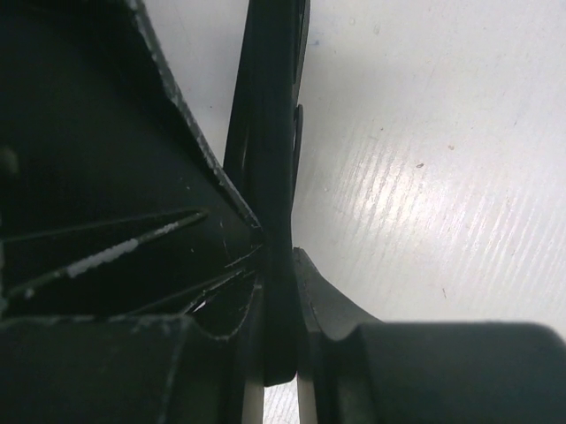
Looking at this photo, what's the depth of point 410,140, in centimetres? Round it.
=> around 17 cm
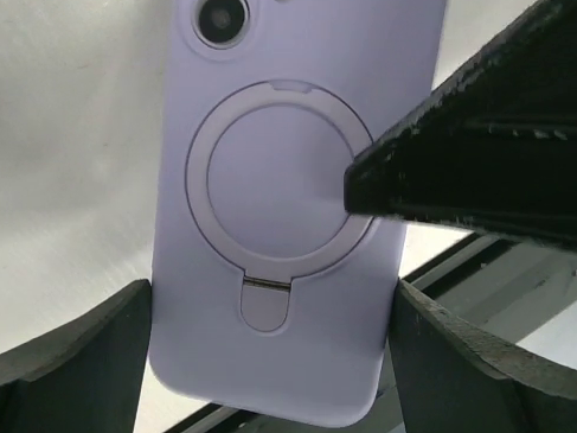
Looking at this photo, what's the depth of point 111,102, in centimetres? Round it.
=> around 15 cm
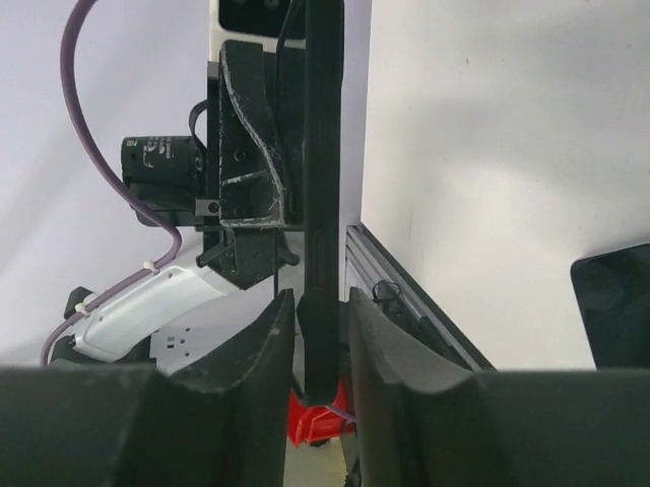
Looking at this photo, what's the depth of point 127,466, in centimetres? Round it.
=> around 3 cm
